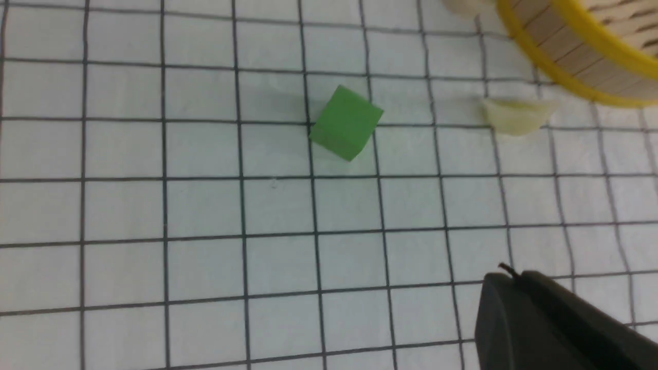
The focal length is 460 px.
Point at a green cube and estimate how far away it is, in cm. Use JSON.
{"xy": [343, 129], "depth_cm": 31.0}
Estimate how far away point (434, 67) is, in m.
0.386
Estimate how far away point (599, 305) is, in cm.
36.3
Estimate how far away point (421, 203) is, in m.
0.351
